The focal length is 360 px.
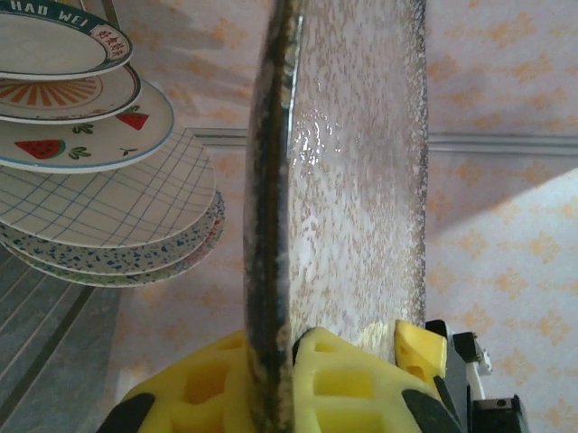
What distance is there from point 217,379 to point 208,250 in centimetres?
34.4

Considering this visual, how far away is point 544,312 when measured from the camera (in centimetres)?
62.5

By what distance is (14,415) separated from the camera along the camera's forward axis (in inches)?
17.30

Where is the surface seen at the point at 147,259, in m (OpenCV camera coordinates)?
(-0.133, 0.041, 0.345)

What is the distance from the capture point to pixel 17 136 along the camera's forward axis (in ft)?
0.98

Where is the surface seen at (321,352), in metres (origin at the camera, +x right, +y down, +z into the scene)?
(0.008, 0.030, 0.078)

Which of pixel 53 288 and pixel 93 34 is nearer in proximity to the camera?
pixel 93 34

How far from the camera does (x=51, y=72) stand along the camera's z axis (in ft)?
0.91

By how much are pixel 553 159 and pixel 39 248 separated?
2.763 feet

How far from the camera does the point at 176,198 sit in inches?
15.42

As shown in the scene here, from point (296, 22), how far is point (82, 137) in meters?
0.33

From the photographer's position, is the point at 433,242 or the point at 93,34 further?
the point at 433,242

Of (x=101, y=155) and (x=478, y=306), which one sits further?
(x=478, y=306)

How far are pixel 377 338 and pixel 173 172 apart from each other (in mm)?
316

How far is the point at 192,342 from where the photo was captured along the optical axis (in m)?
0.69

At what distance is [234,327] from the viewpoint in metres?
0.68

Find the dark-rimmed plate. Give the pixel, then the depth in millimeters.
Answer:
(56, 43), 324 millimeters

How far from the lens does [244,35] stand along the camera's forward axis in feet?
1.60
